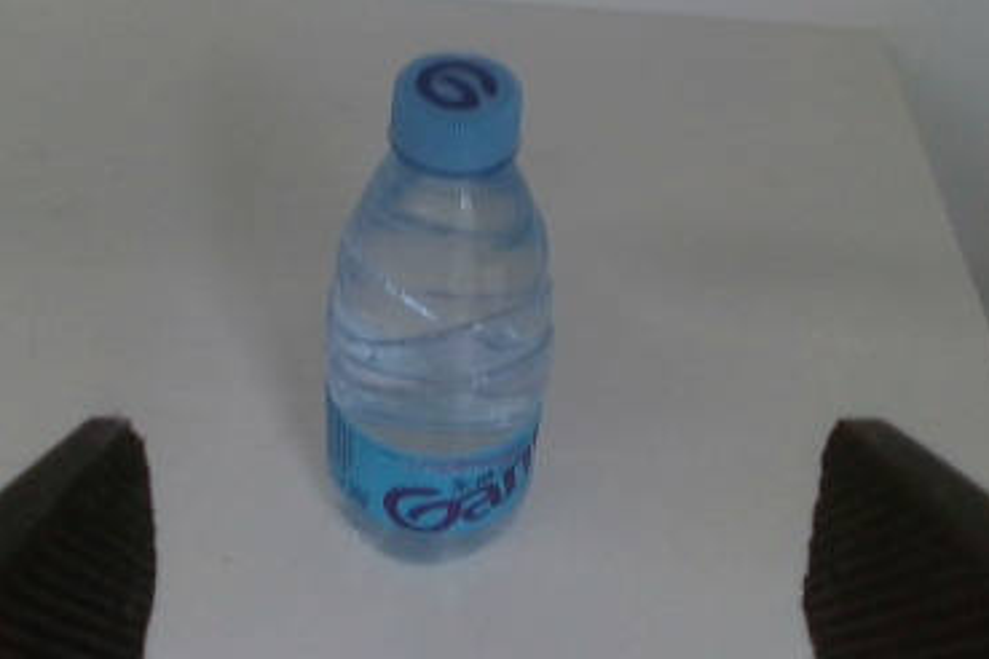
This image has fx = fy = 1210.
Prompt: Camera-to-bottle range?
Response: Close to 11.9 in.

Prompt: distance from the blue cap at pixel [459, 92] to the bottle at pixel [440, 285]?
Response: 1.9 in

Prompt: What's the actual width across the bottle?
Response: Maybe 2.3 in.

Prompt: need width of the blue cap
Response: Roughly 1.2 in.

